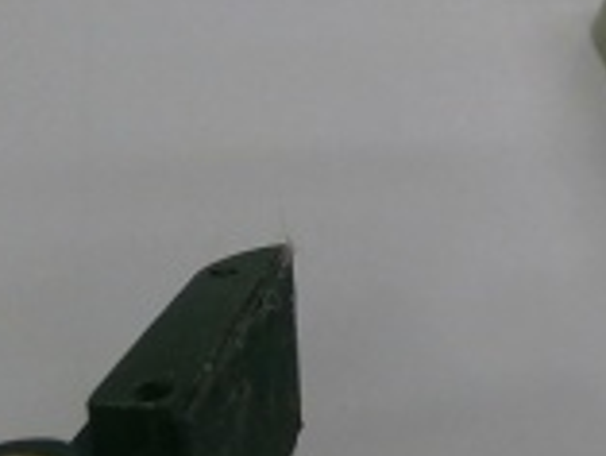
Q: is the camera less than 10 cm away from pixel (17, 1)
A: No.
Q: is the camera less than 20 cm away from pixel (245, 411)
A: Yes.
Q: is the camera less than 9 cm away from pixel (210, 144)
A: No.
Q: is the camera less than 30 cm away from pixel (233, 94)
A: Yes.
